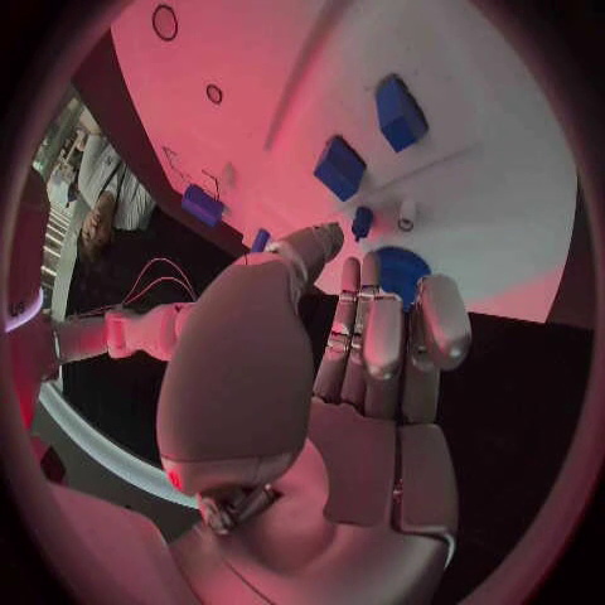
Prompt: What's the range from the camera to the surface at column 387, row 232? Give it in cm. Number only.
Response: 11.4

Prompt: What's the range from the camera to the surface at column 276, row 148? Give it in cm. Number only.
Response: 9.3

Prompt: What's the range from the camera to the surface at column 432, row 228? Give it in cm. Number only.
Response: 8.6

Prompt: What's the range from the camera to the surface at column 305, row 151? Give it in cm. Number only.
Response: 8.6

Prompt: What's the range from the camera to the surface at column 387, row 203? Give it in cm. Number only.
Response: 9.1

